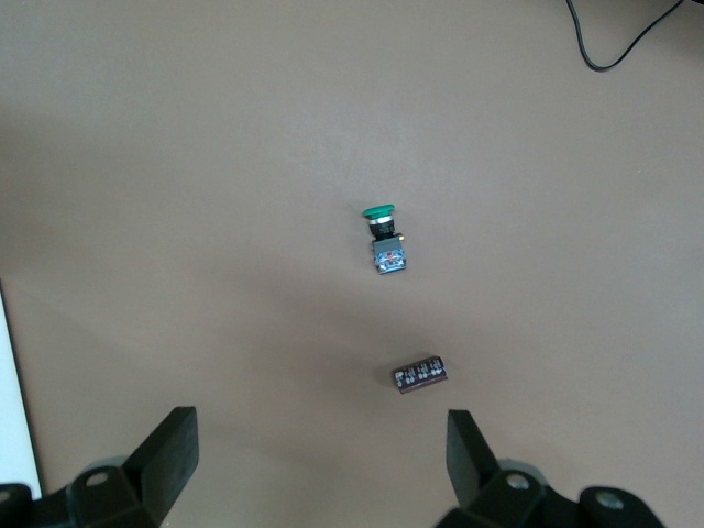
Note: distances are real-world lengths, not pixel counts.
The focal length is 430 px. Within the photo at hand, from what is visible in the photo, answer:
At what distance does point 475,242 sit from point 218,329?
0.342 metres

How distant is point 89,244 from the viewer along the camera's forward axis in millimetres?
534

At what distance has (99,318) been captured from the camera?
544mm

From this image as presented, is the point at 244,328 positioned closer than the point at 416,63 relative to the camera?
No

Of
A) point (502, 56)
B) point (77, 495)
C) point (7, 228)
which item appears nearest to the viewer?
point (77, 495)

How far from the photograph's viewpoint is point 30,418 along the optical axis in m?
0.561

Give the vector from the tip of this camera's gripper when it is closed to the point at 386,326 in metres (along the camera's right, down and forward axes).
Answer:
(0.051, 0.017, 0.375)

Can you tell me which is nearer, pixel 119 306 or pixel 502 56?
pixel 502 56

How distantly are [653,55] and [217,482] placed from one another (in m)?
0.764

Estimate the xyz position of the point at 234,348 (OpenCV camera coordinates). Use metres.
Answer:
(-0.154, 0.106, 0.545)

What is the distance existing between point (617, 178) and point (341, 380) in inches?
16.66

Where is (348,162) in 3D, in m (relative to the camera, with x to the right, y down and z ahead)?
(-0.008, -0.126, 0.518)

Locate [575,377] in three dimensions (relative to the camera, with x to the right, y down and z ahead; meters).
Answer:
(0.283, 0.144, 0.542)

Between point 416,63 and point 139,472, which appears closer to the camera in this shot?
point 139,472

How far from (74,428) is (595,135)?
0.764 m

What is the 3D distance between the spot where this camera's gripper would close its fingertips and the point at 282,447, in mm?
442

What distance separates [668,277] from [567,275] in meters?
0.127

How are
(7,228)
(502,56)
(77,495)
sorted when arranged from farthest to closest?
1. (7,228)
2. (502,56)
3. (77,495)

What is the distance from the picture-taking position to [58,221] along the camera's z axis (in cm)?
53.1

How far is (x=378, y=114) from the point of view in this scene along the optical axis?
0.511 m

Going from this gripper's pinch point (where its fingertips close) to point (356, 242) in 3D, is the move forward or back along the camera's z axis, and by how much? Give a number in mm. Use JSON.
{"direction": "forward", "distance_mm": 364}

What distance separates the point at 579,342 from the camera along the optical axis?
0.537m

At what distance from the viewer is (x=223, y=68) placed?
50.8 centimetres

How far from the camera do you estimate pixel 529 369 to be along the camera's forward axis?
0.542m

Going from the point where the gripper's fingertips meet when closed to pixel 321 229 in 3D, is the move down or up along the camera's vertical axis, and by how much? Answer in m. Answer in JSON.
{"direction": "up", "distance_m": 0.105}

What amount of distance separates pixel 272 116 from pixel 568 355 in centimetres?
47.6

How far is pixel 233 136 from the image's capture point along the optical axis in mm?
516
